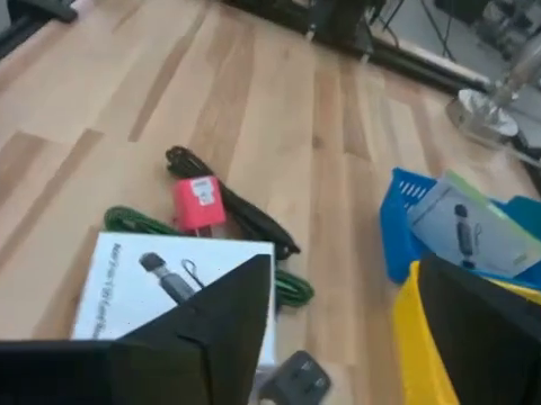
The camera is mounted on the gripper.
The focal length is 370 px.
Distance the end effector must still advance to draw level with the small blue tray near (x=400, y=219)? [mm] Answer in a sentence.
The approach depth from the fingertips to the small blue tray near (x=400, y=219) is about 222 mm.
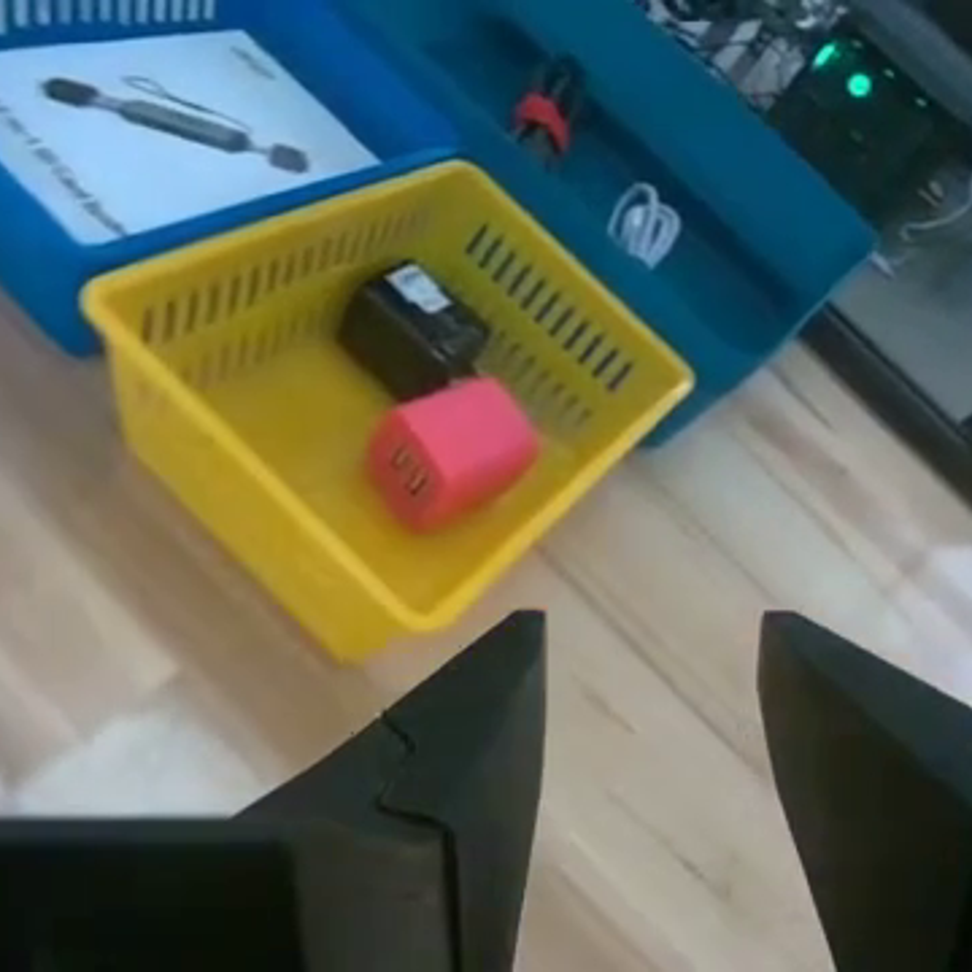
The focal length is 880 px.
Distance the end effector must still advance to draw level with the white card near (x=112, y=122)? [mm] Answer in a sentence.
The approach depth from the fingertips to the white card near (x=112, y=122) is about 191 mm.
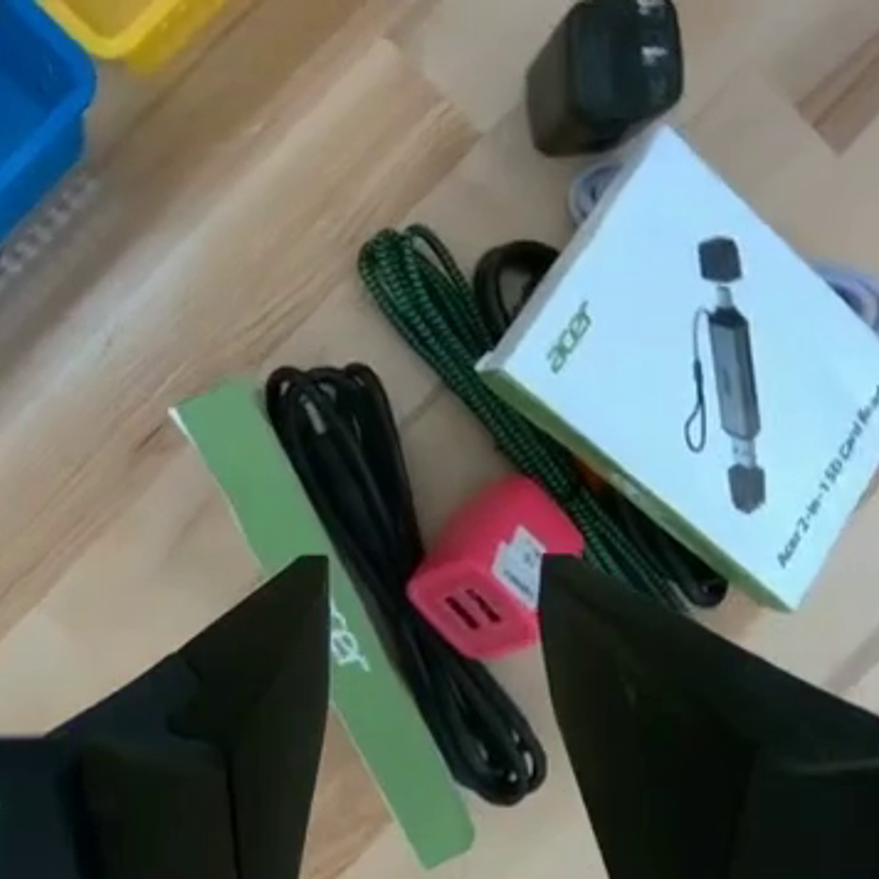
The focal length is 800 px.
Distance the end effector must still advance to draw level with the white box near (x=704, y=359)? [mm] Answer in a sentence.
The approach depth from the fingertips to the white box near (x=704, y=359) is about 120 mm.
